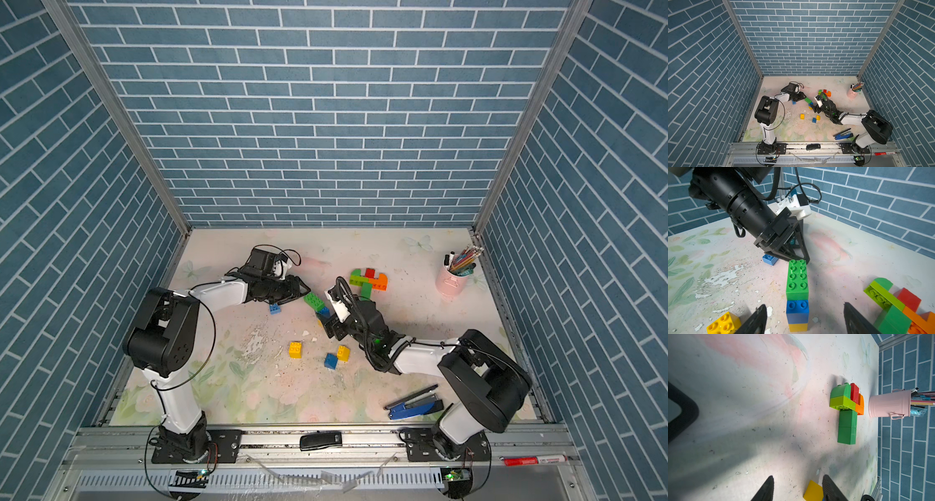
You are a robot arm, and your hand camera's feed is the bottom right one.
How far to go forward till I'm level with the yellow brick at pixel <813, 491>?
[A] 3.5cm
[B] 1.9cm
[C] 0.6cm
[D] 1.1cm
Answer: [A] 3.5cm
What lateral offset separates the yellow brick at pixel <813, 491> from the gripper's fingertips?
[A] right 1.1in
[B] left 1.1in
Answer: [A] right 1.1in
